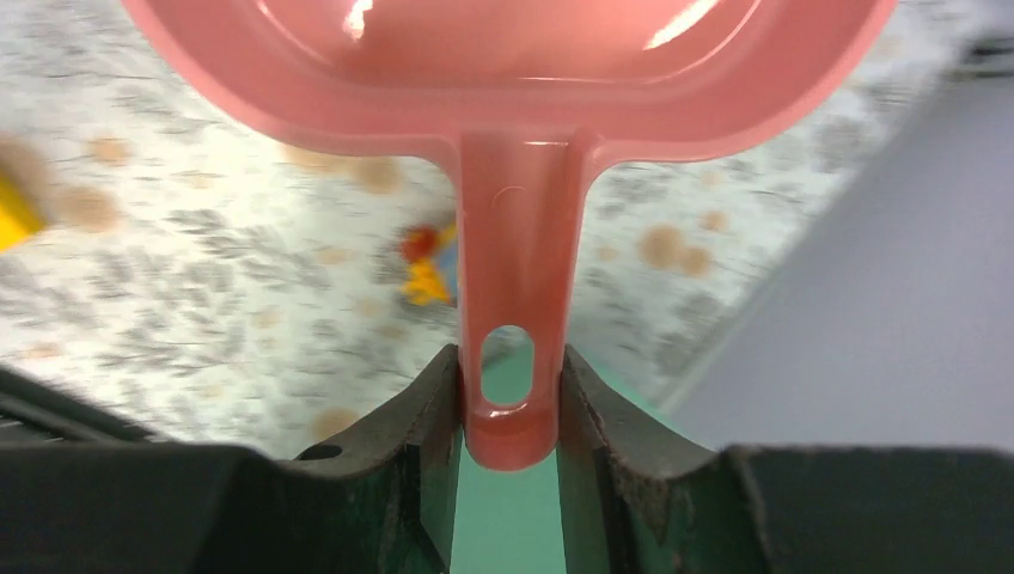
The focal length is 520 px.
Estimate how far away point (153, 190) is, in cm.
31.6
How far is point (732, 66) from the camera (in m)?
0.12
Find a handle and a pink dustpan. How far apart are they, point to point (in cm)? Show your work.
Handle: at (523, 188), depth: about 10.4 cm
Pink dustpan: at (523, 90), depth: about 11.4 cm
Difference across the image: about 2.4 cm
Depth difference = 11.4 - 10.4 = 1.0 cm
Straight-line distance = sqrt(difference across the image^2 + depth difference^2) = sqrt(2.4^2 + 1.0^2) = 2.6 cm
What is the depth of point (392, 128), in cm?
10.1
